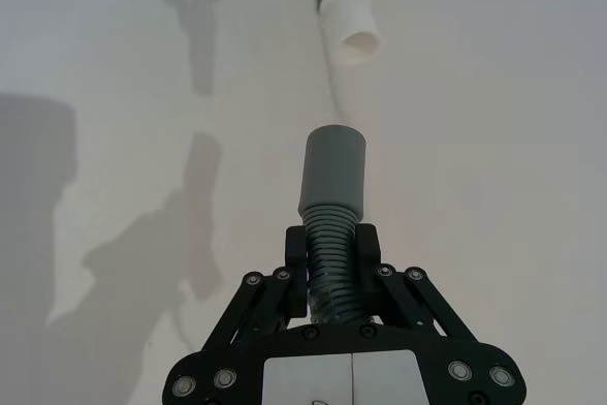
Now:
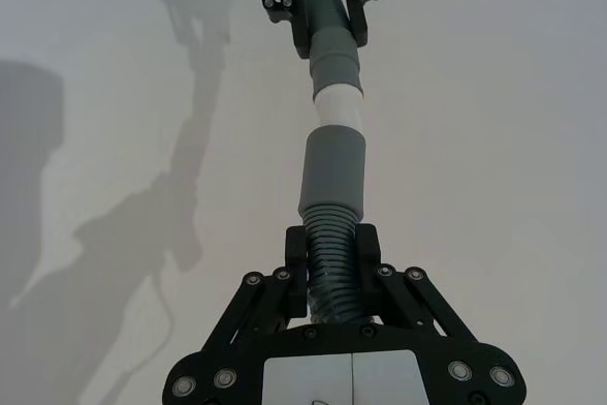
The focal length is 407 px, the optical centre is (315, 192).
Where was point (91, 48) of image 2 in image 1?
[76, 11]
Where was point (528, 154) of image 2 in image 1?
[544, 75]
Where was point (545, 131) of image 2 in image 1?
[559, 49]
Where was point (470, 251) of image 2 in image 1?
[496, 184]
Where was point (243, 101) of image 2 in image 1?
[241, 56]
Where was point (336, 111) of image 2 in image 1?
[345, 16]
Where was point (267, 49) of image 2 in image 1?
[258, 1]
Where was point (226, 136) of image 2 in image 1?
[230, 93]
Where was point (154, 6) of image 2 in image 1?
out of view
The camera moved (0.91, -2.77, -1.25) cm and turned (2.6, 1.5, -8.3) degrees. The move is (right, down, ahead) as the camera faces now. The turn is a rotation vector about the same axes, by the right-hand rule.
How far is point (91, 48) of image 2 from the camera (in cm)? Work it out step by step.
In image 1: (76, 11)
Lens distortion: small
Without the rotation = (76, 11) rotated by (-2.6, -1.5, 8.3) degrees = (94, -3)
Disparity in y = -3 - 48 = -51 px
Pixels from centre = -3 - 192 = -195 px
Depth = (focal length × move down - pixels from centre × move ahead) / disparity = (407 × (-2.77) - (-195) × (-1.25)) / (-51) = (-1127.39 - 243.75) / (-51) = -1371.14 / (-51) = 26.9 cm
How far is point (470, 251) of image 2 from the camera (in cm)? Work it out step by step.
In image 1: (496, 184)
Lens distortion: small
Without the rotation = (496, 184) rotated by (-2.6, -1.5, 8.3) degrees = (482, 228)
Disparity in y = 228 - 251 = -23 px
Pixels from centre = 228 - 192 = 36 px
Depth = (focal length × move down - pixels from centre × move ahead) / disparity = (407 × (-2.77) - 36 × (-1.25)) / (-23) = (-1127.39 - (-45)) / (-23) = -1082.39 / (-23) = 47.1 cm
